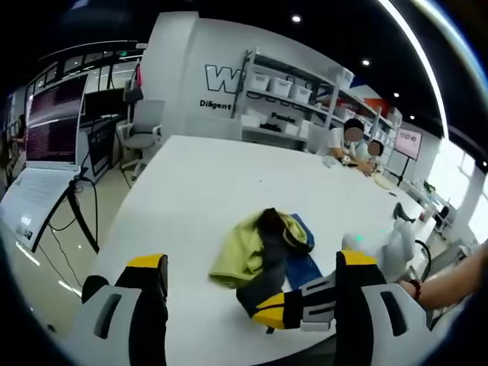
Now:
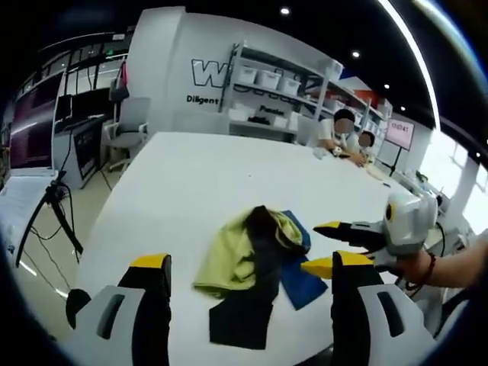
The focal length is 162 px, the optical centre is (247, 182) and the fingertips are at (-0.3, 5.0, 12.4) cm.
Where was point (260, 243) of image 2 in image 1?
[270, 240]
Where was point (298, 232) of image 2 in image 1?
[303, 232]
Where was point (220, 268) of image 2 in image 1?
[234, 260]
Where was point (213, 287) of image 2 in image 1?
[227, 277]
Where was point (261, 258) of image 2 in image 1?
[269, 253]
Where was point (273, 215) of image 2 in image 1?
[281, 217]
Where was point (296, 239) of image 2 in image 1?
[302, 239]
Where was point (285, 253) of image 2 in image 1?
[291, 251]
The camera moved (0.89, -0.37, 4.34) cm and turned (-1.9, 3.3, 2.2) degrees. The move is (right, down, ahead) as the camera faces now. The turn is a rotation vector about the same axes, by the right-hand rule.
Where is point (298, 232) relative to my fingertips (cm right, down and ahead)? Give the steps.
Match in image 1: (303, 232)
Lens distortion: small
Corrected for the turn = (303, 232) rotated by (1.9, -3.3, -2.2) degrees = (294, 223)
Disparity in y = 223 − 232 = -9 px, too small to triangulate
Estimated depth ≈ 34.3 cm
Right of the camera ≈ 11.5 cm
Down from the camera ≈ 11.2 cm
Offset = (right, down, depth) − fingertips = (11.5, 11.2, 34.3) − (-0.3, 5.0, 12.4) = (11.8, 6.2, 21.9) cm
If I closed now, would that point be between the fingertips? no
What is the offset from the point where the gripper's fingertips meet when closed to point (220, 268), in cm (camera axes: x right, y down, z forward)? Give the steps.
Match in image 1: (234, 260)
Lens distortion: too large to triangulate
Estimated depth ≈ 25.9 cm
Right of the camera ≈ -4.8 cm
Down from the camera ≈ 15.3 cm
Offset = (right, down, depth) − fingertips = (-4.8, 15.3, 25.9) − (-0.3, 5.0, 12.4) = (-4.5, 10.3, 13.5) cm
If I closed now, would that point be between the fingertips? no
